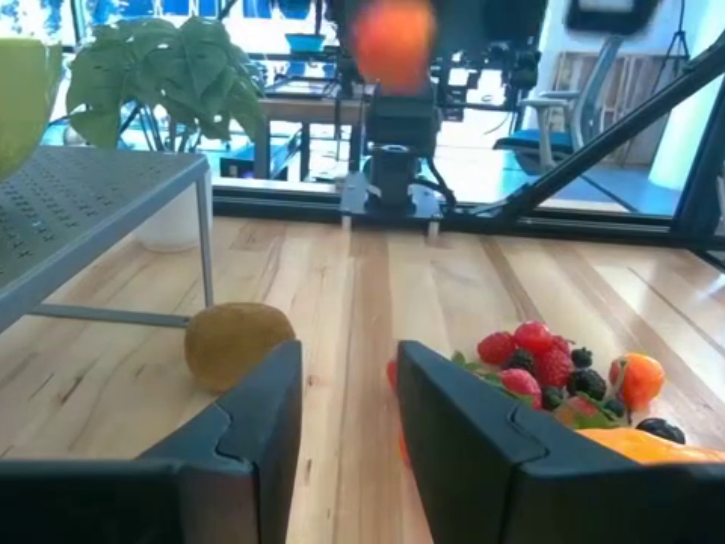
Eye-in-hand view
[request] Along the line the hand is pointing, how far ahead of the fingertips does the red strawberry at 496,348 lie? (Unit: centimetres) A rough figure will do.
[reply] 22
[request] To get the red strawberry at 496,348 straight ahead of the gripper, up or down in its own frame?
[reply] down
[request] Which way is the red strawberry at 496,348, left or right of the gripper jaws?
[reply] right
